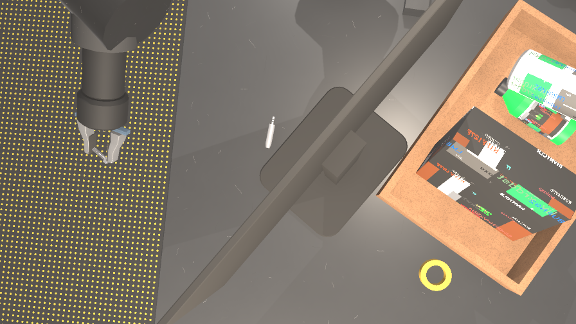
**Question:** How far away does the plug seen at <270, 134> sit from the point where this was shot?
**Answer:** 37.7 inches

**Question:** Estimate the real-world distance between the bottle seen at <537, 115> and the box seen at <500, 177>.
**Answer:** 6.8 inches

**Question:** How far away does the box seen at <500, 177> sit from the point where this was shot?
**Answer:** 30.4 inches

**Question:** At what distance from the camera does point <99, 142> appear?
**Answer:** 73.6 inches

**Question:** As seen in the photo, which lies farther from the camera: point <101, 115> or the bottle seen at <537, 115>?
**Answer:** the bottle seen at <537, 115>

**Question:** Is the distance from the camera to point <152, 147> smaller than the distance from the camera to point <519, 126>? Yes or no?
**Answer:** no

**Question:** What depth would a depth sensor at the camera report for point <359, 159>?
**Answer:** 37.1 inches

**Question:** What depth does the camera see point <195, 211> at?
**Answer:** 38.1 inches

